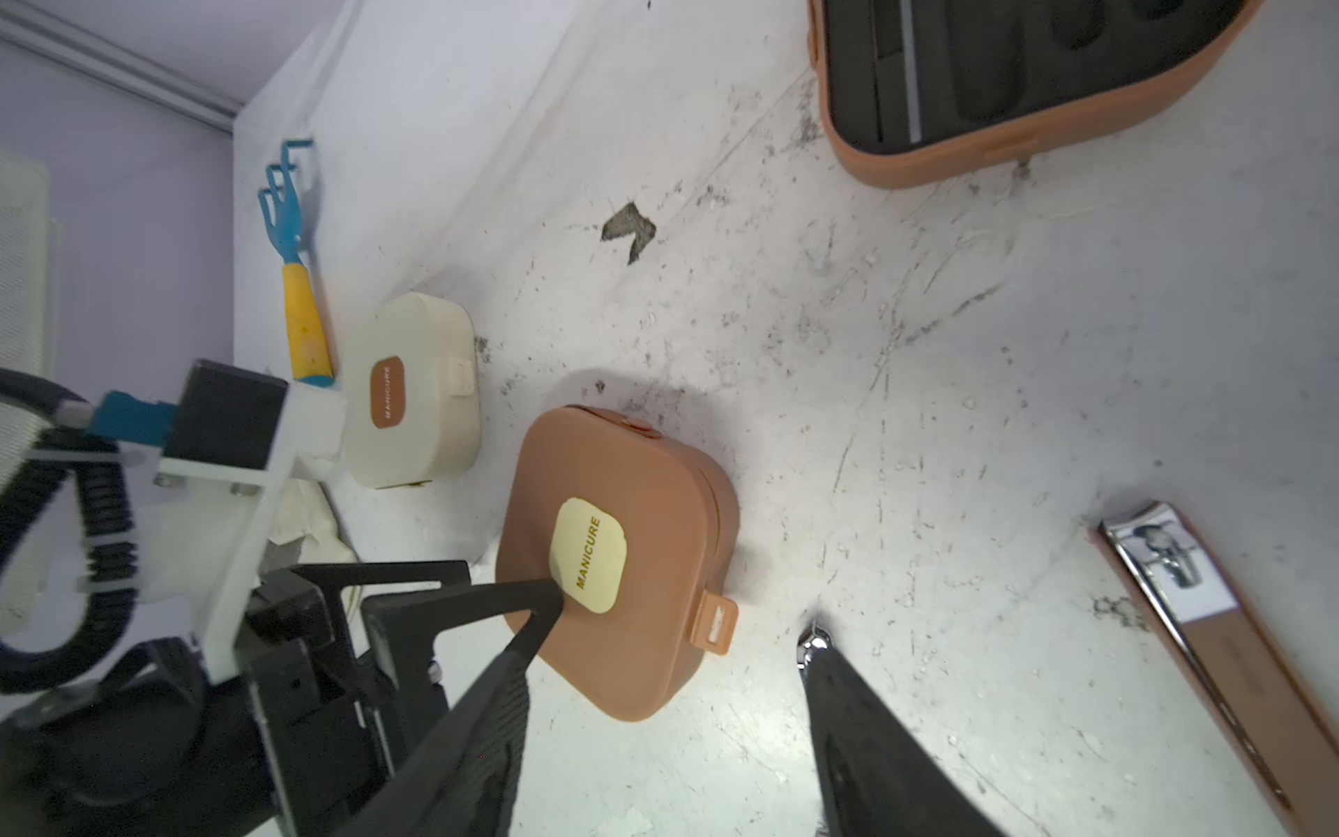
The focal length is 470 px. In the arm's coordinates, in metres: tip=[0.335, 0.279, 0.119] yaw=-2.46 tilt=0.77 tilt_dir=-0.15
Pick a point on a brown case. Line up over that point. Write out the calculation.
Brown case: pixel (593, 455)
Going straight down, the gripper lands at: (811, 571)
Error right in the picture ≈ -0.084 m
Error up in the picture ≈ 0.041 m
Picture right, in the arm's axes = (cos(yaw), sin(yaw)) = (cos(-2.46), sin(-2.46)) = (-0.777, -0.630)
Picture up, in the arm's axes = (-sin(yaw), cos(yaw)) = (0.630, -0.777)
Move = error right * picture right + error up * picture up = -0.084 * (-0.777, -0.630) + 0.041 * (0.630, -0.777) = (0.091, 0.021) m
Goal = tip + move = (0.335, 0.279) + (0.091, 0.021) = (0.426, 0.300) m
Distance to move = sqrt(0.091^2 + 0.021^2) = 0.093 m
Lined up already (within 0.02 m)? 0.093 >= 0.02, so no
